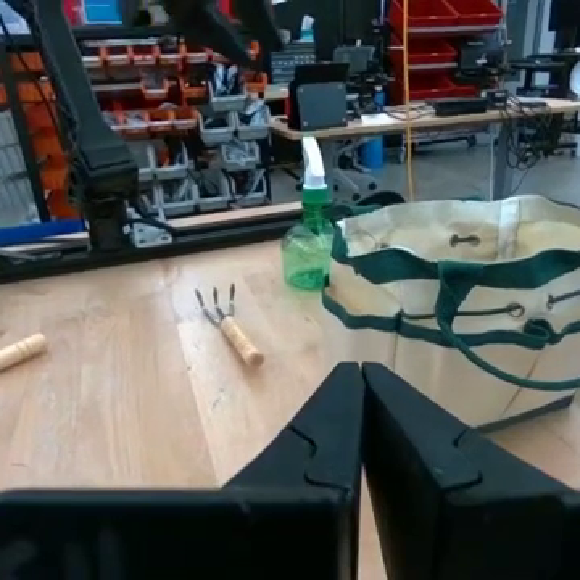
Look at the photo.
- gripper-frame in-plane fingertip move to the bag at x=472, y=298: Right by 0.083 m, down by 0.050 m.
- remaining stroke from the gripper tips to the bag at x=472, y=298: 0.173 m.
